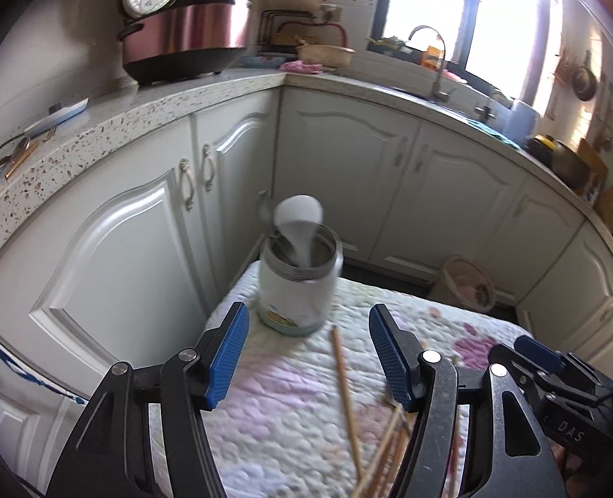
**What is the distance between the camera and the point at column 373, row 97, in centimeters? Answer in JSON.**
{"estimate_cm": 60.1}

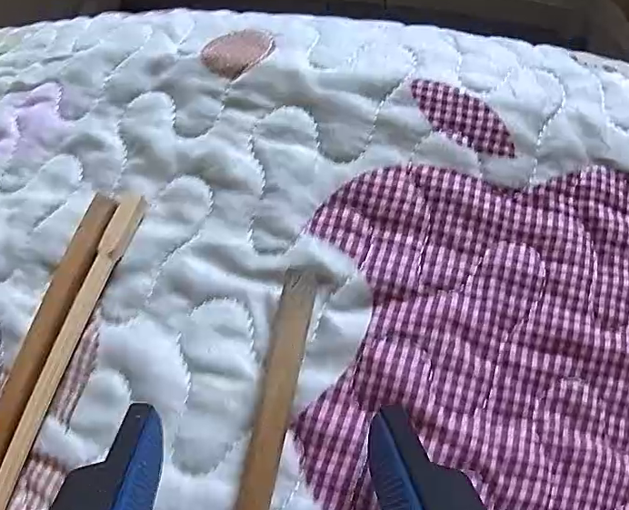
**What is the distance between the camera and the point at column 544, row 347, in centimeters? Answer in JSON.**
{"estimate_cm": 13.8}

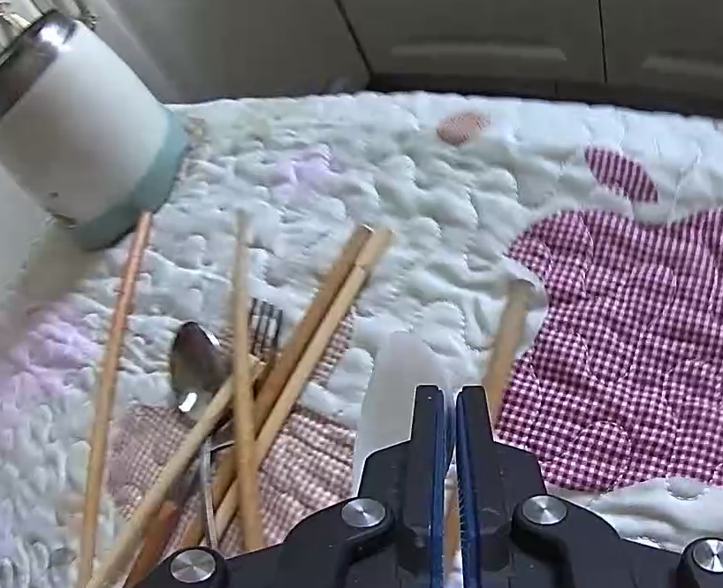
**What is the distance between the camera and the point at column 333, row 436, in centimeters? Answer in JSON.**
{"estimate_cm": 20.2}

